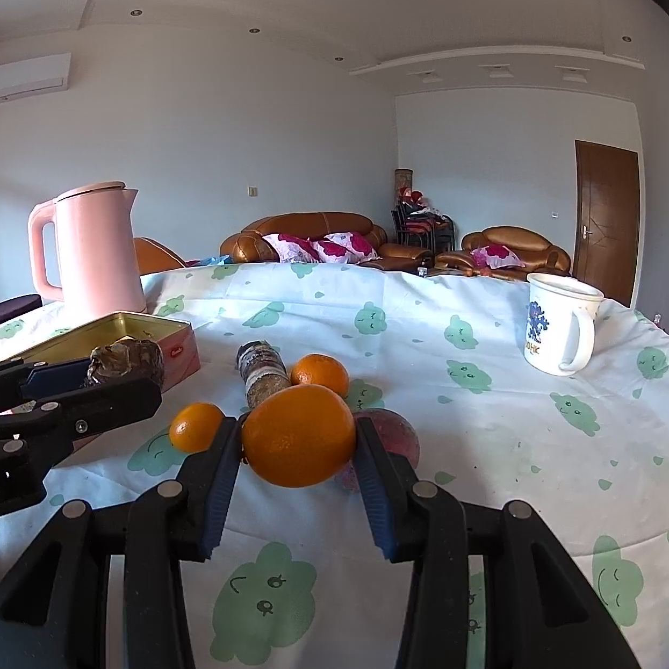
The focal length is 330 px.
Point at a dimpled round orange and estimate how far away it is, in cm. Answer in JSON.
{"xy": [300, 434], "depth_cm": 10.1}
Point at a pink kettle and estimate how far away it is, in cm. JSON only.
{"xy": [100, 282], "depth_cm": 42.4}
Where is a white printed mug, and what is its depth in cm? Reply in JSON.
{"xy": [563, 303], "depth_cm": 24.8}
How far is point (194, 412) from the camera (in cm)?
20.6
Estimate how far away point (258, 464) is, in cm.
10.4
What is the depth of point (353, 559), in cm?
13.2
